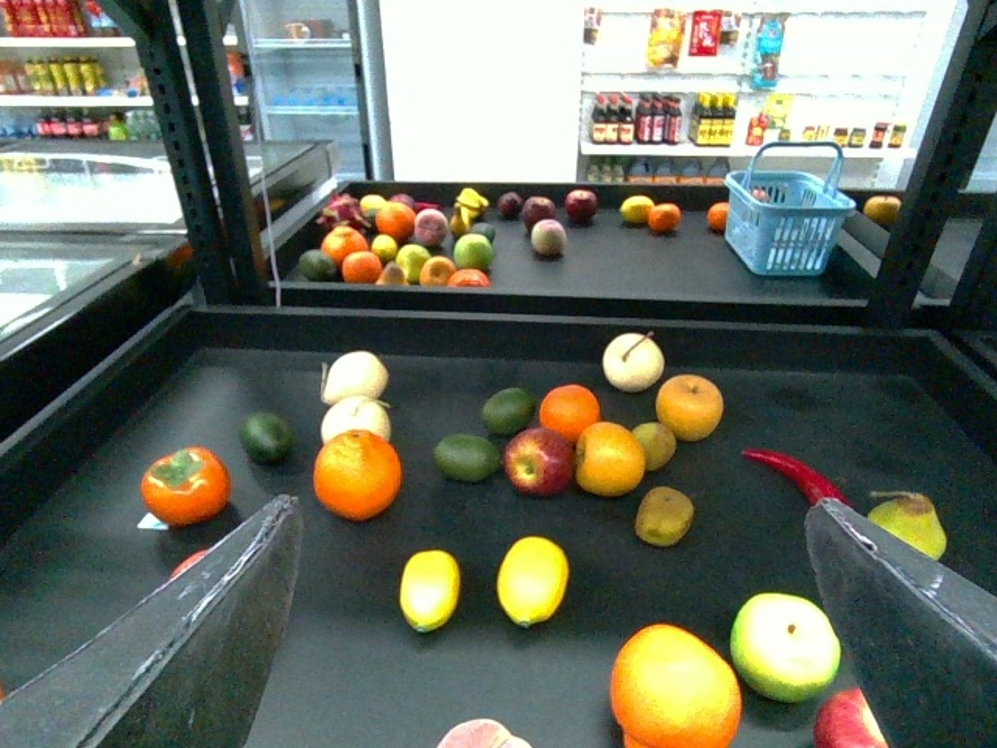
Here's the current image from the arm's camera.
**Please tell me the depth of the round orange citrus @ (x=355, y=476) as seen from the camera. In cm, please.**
66.2 centimeters

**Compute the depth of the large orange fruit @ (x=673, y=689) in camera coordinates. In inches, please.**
17.7 inches

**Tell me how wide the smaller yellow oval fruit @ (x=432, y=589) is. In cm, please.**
5.7 centimeters

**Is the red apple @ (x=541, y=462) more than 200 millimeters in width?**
No

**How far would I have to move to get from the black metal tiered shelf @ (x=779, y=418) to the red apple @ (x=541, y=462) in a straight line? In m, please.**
0.400 meters

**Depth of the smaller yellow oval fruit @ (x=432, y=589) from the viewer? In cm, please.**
57.3 centimeters

